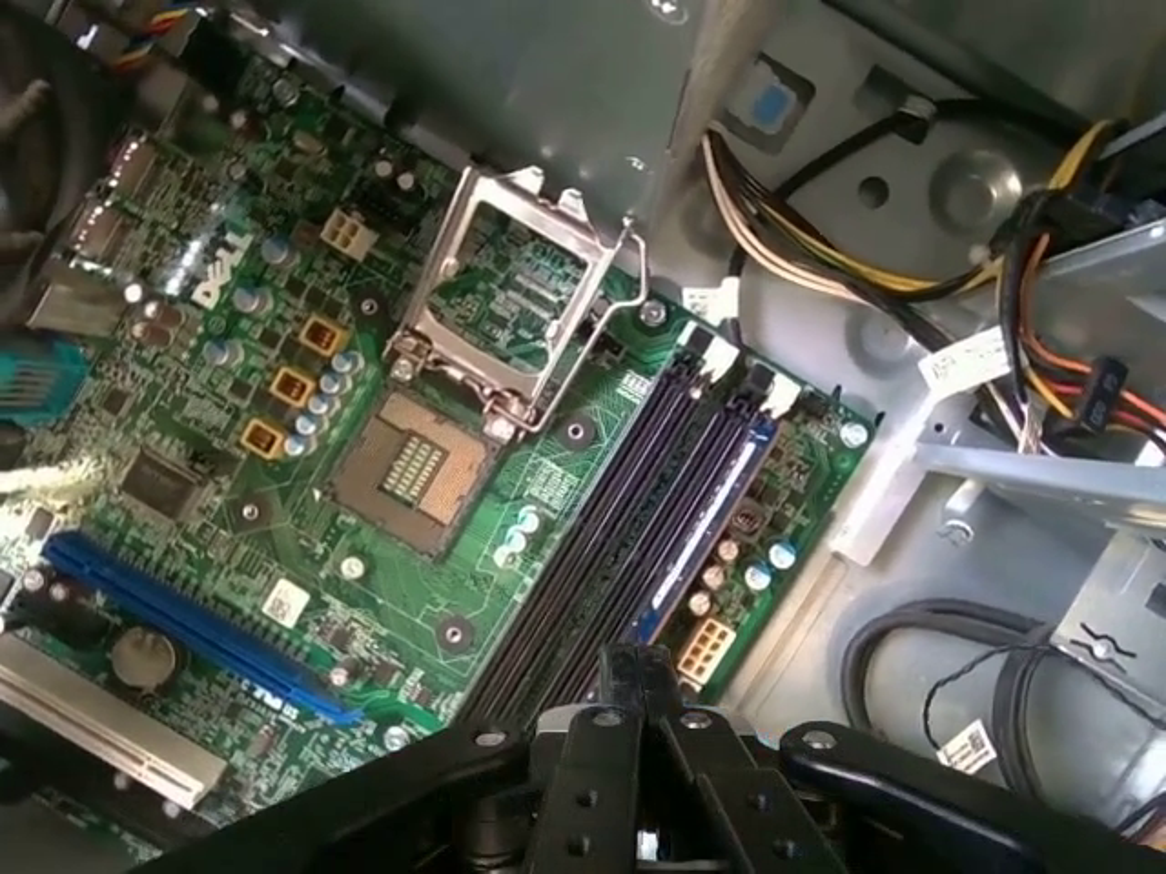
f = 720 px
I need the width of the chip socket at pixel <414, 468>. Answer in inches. Something like 1.6 inches.
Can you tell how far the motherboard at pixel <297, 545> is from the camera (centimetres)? The camera is 22.7 centimetres from the motherboard at pixel <297, 545>.
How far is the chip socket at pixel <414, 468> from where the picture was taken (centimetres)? Roughly 22.5 centimetres.
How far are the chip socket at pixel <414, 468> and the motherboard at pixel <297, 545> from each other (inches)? About 1.8 inches, straight-line.
